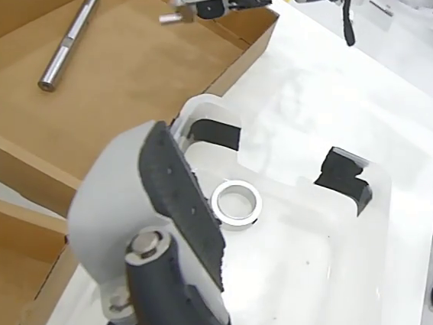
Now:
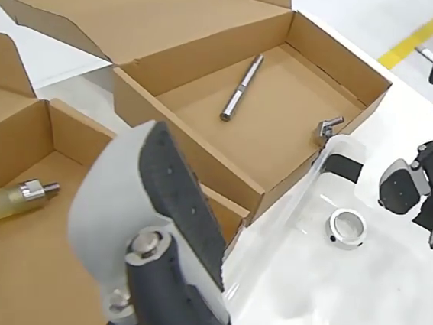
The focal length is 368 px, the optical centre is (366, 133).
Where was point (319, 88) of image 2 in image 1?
[186, 29]
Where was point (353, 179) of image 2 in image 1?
[233, 146]
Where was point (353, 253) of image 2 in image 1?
[248, 233]
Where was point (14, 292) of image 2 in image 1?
out of view
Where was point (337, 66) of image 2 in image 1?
out of view
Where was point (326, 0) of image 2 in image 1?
out of view
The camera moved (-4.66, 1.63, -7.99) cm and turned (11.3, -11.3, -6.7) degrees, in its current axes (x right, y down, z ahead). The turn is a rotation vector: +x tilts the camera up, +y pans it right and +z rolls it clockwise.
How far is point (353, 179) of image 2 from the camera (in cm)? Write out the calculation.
Same point in image 1: (233, 146)
Lens distortion: small
With the camera's turn undone = (233, 146) rotated by (-11.3, 11.3, 6.7) degrees = (304, 206)
Parallax in x = 304 - 353 = -49 px
Pixels from centre = 304 - 366 = -62 px
Depth = (focal length · move right - pixels from centre · move ahead) / parallax = (368 · (-4.66) - (-62) · (-7.99)) / (-49) = (-1714.88 - 495.38) / (-49) = -2210.26 / (-49) = 45.1 cm
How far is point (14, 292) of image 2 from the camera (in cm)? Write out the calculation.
Same point in image 1: out of view, so can't triangulate
Estimated depth ≈ 26.3 cm
